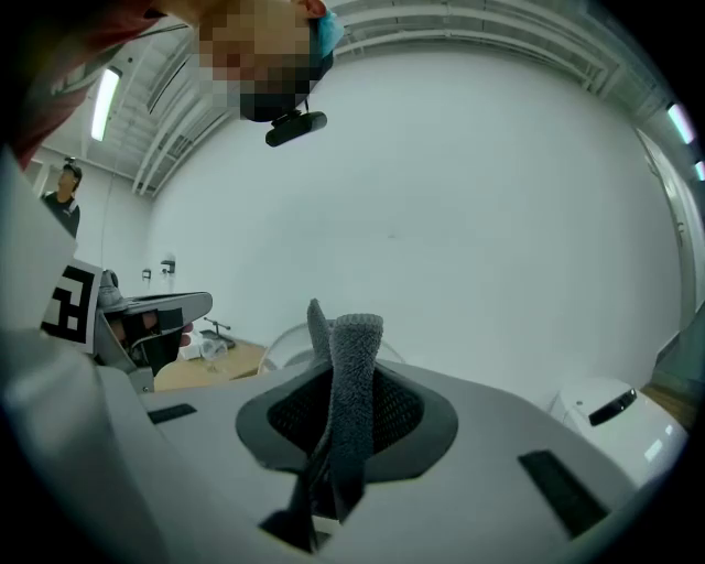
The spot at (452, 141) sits 45.3 centimetres from the camera.
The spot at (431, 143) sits 47.8 centimetres from the camera.
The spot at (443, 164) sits 46.1 centimetres from the camera.
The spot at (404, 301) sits 46.6 centimetres from the camera.
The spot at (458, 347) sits 40.6 centimetres from the camera.
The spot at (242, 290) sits 64.6 centimetres from the camera.
